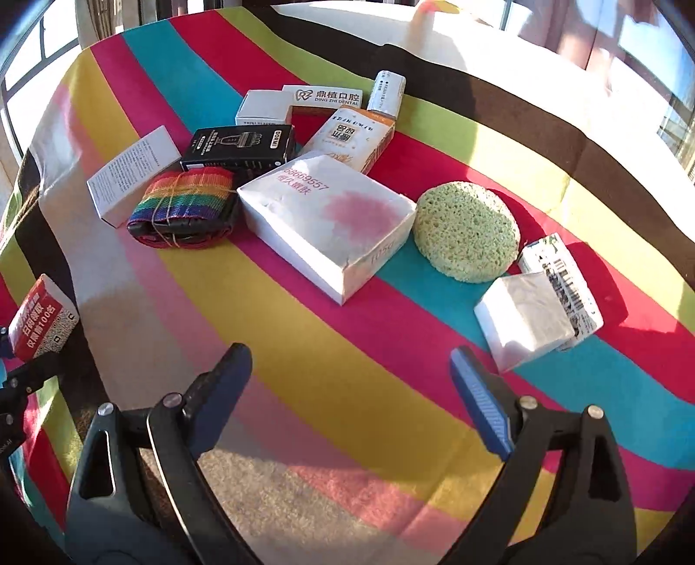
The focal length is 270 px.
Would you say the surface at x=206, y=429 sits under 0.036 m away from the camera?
nope
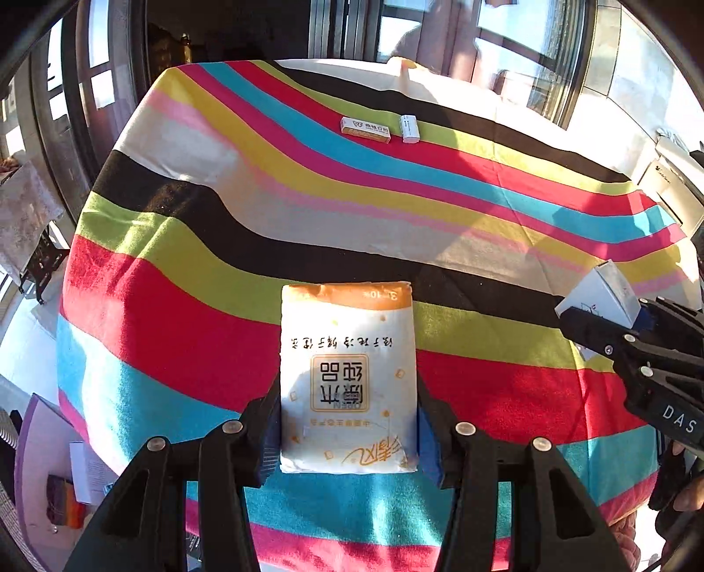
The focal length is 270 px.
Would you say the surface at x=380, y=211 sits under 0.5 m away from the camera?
yep
